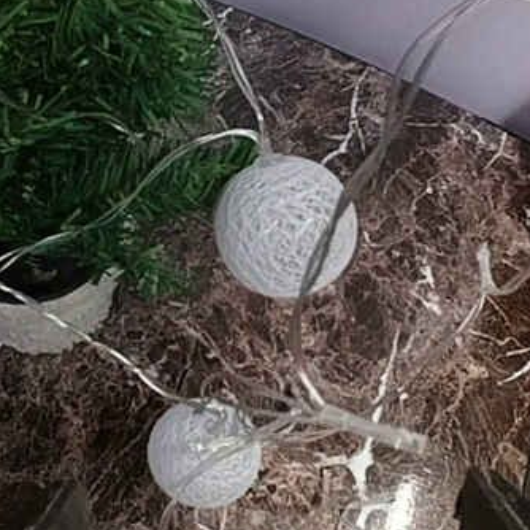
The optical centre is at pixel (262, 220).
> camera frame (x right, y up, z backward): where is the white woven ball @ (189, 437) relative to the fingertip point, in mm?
(-32, -33, -115)
